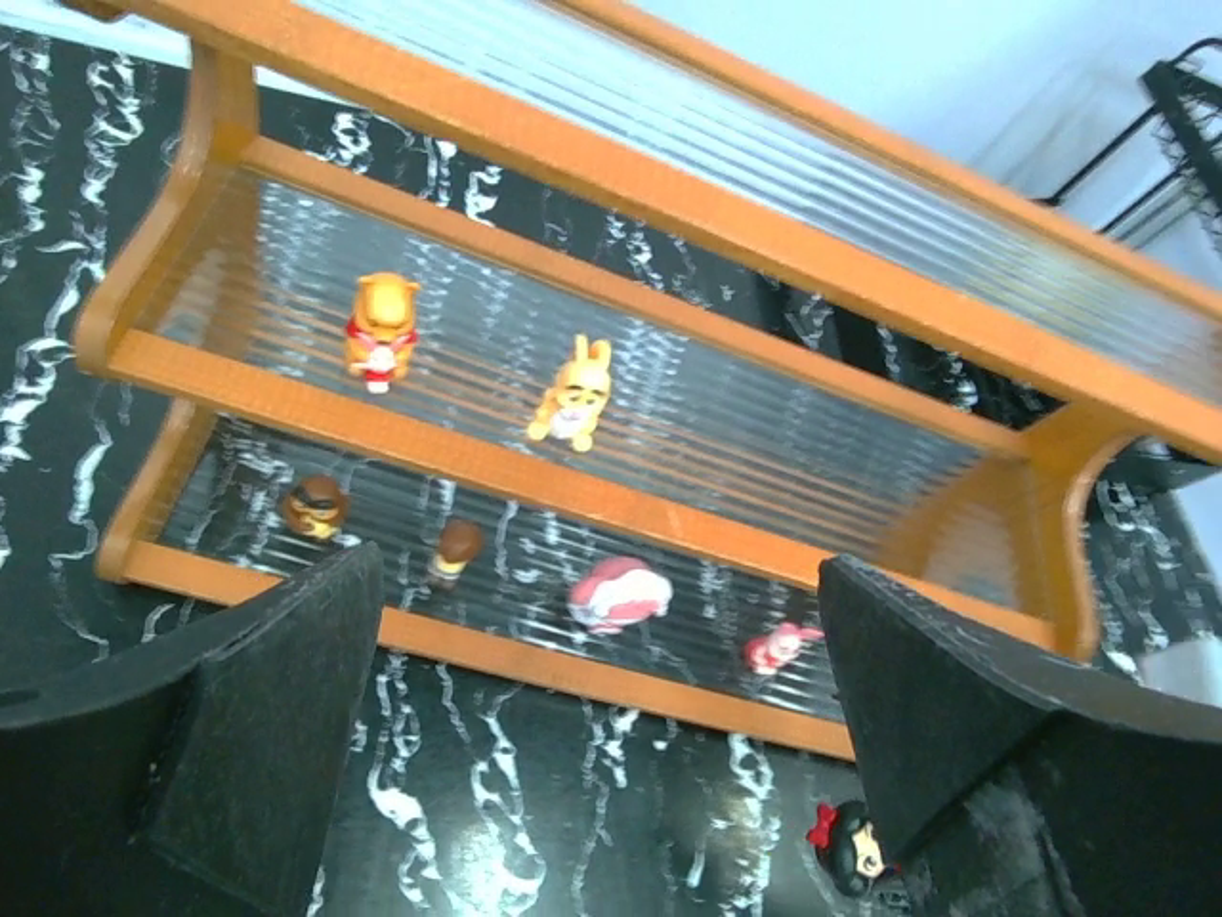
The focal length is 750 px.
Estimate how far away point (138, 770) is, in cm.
6.9
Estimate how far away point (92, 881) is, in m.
0.067
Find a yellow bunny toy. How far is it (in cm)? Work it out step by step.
Pixel: (569, 405)
Edges: (559, 439), (592, 345)
Size in pixels = √((592 - 559)² + (439 - 345)²) = 100 px
True size ≈ 4.6 cm
Distance from the camera = focal length × true size / size in pixels = 750 × 4.6 / 100 = 34.5 cm
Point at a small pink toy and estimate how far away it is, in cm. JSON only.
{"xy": [770, 650], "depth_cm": 46.0}
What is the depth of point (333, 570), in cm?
12.0
